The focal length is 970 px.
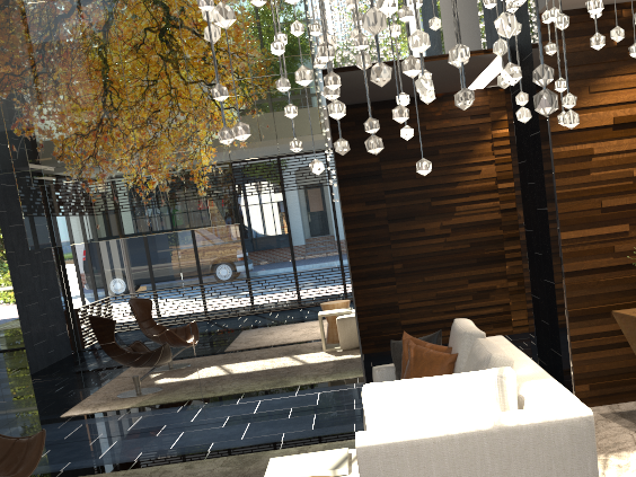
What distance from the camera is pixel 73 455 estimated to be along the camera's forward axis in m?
7.92

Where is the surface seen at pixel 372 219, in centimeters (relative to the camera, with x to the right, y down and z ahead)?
(63, -20, 1125)

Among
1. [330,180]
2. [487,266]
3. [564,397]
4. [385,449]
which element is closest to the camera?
[385,449]

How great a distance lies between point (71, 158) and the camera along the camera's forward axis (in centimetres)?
747

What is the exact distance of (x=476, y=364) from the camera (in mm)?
4973

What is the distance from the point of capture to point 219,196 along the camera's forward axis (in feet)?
27.4

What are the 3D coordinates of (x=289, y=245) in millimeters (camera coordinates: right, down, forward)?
(-235, 70, 8348)

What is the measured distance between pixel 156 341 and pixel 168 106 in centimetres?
208

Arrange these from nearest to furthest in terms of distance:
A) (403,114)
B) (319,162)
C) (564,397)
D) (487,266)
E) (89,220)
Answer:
(403,114), (319,162), (564,397), (89,220), (487,266)

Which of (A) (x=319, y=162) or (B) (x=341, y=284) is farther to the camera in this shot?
(B) (x=341, y=284)

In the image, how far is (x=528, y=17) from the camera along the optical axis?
23.7ft

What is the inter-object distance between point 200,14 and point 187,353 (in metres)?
2.76

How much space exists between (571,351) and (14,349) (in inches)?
512

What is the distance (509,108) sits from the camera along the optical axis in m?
8.44

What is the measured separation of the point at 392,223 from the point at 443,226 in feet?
1.91

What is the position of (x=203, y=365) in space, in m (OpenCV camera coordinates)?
(-0.98, 1.10, 8.40)

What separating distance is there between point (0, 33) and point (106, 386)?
289 centimetres

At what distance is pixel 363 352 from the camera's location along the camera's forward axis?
1129cm

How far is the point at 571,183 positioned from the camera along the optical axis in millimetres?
6882

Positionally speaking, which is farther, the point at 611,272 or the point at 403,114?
the point at 611,272

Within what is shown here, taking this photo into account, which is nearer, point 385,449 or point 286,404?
point 385,449

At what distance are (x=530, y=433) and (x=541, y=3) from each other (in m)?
3.64

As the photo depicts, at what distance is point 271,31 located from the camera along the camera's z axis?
24.3ft
